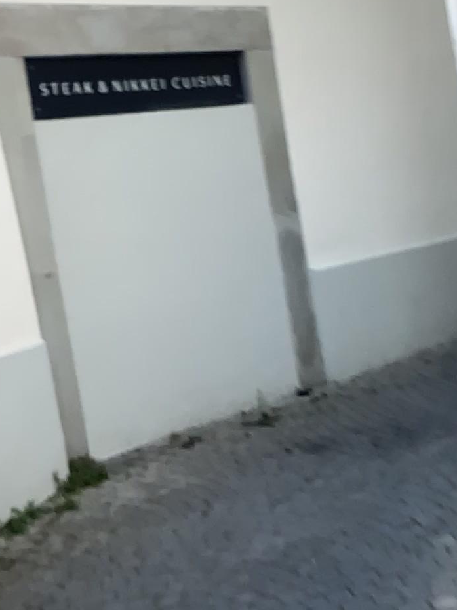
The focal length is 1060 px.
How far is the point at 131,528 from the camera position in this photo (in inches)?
151

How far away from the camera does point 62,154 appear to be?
478cm

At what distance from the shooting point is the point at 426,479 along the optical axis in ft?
12.8

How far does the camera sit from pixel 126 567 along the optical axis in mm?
3464

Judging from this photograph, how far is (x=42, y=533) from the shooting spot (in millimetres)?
3870

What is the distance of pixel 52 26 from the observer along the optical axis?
477 centimetres

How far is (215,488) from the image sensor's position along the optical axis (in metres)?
4.18
